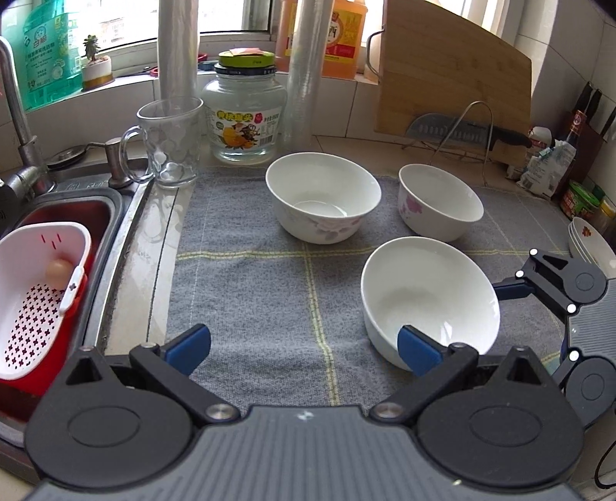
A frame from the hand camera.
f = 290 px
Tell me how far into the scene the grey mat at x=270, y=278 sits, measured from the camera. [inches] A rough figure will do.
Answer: Maybe 10 inches.
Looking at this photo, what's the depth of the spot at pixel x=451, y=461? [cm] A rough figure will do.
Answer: Around 4 centimeters.
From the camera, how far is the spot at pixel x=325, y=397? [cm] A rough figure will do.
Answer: The spot at pixel x=325, y=397 sits about 18 centimeters away.
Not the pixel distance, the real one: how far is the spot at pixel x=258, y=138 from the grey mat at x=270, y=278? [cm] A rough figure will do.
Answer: approx 20 centimeters
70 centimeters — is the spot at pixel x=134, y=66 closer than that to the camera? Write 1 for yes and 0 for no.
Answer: 1
